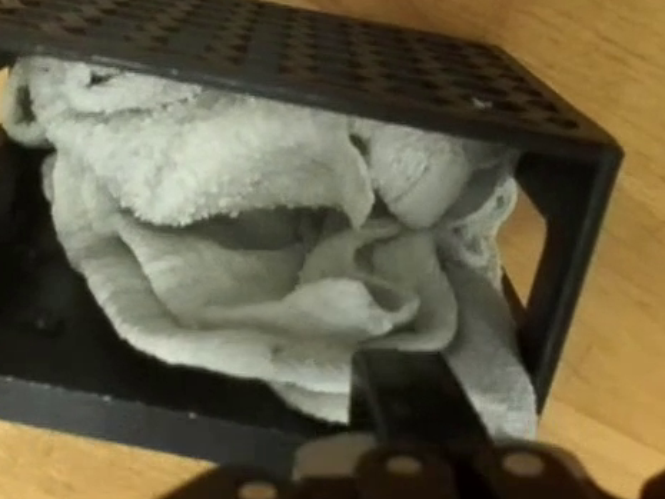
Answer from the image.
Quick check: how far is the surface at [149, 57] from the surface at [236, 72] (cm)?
1.6 centimeters.
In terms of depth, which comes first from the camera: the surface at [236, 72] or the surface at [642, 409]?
The surface at [236, 72].
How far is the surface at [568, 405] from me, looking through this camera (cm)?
36.0 centimeters.
